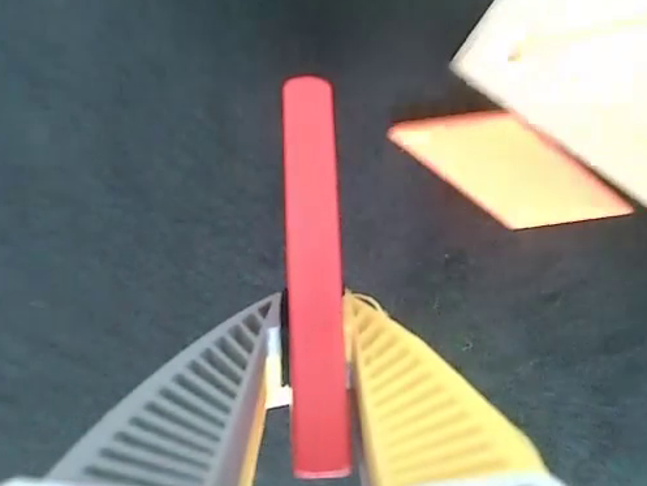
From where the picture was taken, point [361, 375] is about 0.105 meters away.
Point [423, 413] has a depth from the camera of 0.095 meters.
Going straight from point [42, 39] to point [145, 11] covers 0.030 meters.
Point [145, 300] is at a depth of 0.202 meters.
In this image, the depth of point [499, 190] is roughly 0.178 meters.
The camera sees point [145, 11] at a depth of 0.158 meters.
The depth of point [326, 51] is 0.162 meters.
